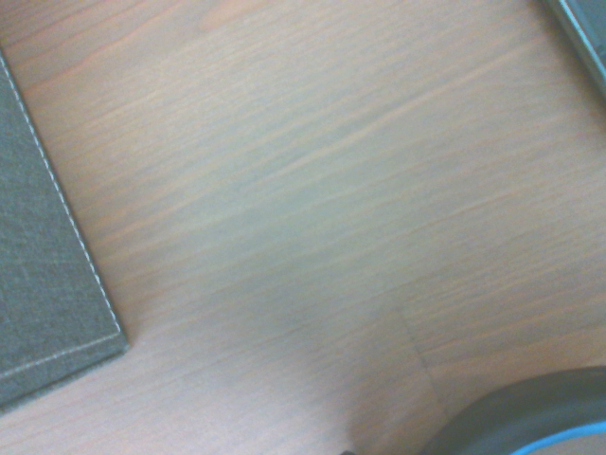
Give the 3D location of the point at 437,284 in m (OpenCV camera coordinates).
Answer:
(0.039, 0.019, 0.170)

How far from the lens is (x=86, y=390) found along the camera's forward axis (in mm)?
176

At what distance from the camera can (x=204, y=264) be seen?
0.574 feet

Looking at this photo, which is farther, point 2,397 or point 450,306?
point 450,306

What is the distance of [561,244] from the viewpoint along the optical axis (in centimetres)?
16.8

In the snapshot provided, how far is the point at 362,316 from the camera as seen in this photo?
17.1 cm

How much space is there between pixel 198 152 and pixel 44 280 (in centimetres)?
5.8

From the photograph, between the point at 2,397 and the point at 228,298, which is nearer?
the point at 2,397

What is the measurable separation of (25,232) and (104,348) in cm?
3.8

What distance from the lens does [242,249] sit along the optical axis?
17.4 centimetres

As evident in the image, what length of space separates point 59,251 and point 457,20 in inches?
5.19

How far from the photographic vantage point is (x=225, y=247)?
0.175m

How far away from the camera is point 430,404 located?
16.9 centimetres

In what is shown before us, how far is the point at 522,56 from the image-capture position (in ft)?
0.558

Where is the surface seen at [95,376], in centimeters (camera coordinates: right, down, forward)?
(-6.4, 4.7, 17.6)

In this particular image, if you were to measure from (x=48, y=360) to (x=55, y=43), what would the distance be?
0.332 ft

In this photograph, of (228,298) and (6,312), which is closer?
(6,312)

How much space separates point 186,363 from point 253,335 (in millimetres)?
22

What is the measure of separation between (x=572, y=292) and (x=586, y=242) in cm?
1.5

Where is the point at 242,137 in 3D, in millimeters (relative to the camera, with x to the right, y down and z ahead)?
(-19, -26, 175)

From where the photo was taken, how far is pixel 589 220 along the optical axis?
167mm
